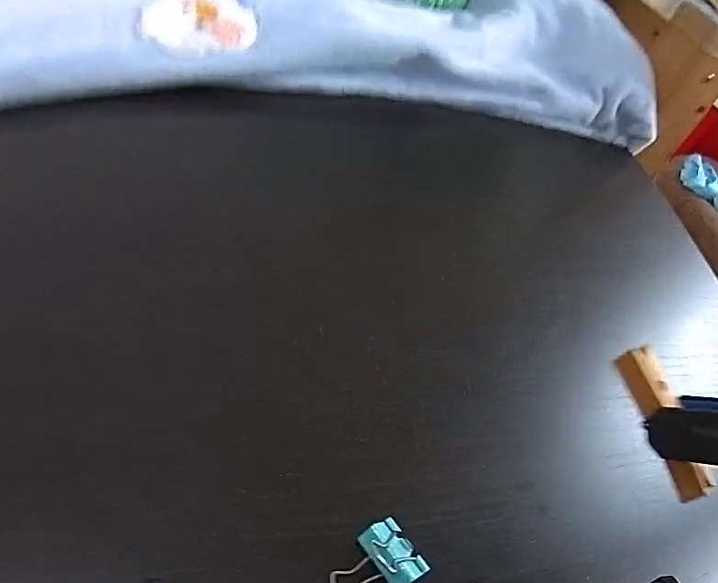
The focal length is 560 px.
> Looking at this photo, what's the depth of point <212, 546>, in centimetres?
It's about 17.8 cm away.
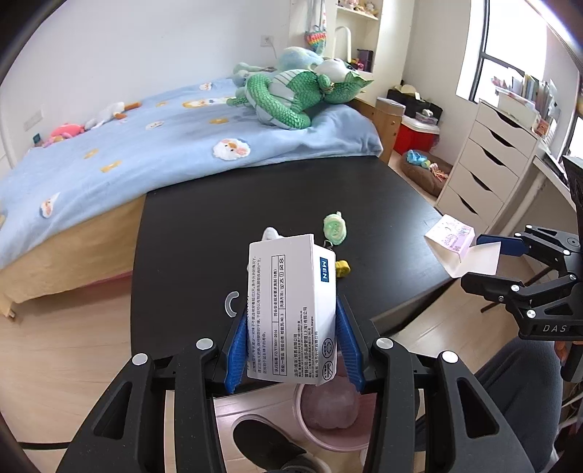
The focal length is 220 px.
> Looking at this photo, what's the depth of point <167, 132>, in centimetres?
It's about 57.7 cm away.
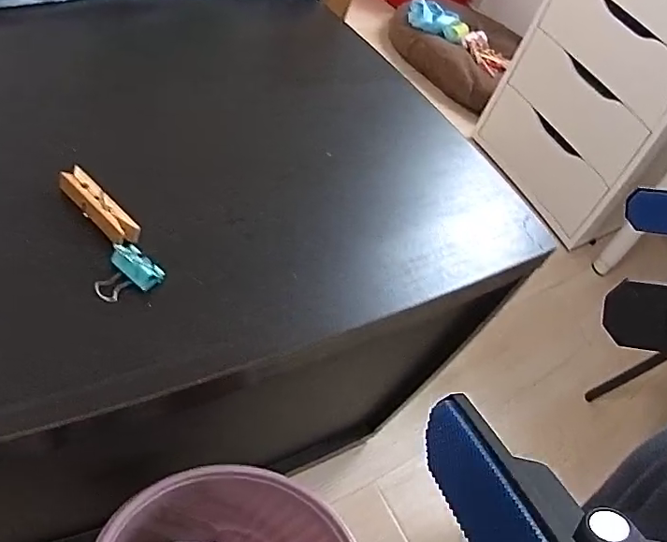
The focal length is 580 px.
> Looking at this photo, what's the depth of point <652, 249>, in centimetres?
It's about 133.3 cm away.
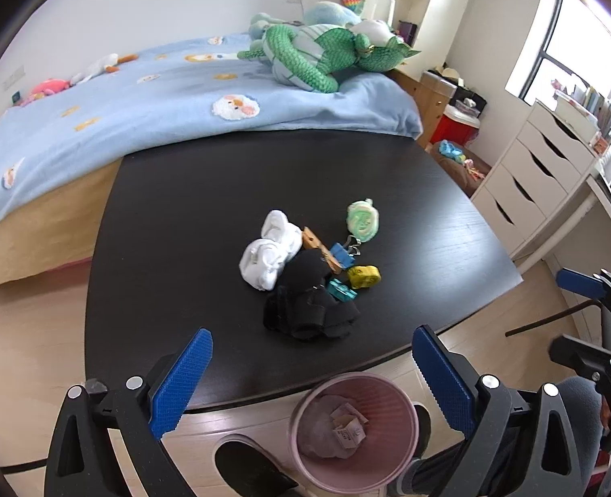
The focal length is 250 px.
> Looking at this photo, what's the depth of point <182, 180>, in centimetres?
It's about 29.7 cm away.
